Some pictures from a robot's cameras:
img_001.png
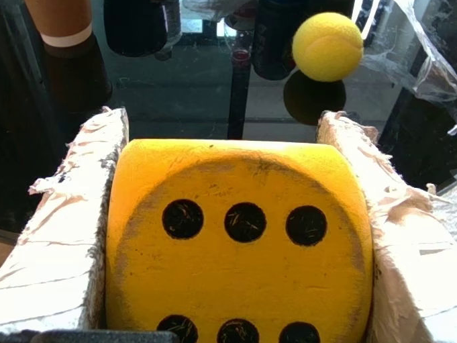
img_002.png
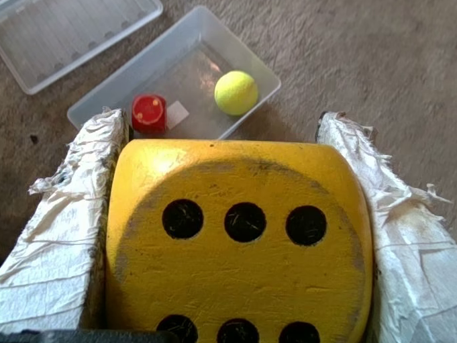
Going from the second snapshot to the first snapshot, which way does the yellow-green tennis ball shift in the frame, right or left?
Right.
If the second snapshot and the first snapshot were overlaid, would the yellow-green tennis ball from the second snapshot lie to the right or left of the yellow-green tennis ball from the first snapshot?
Left.
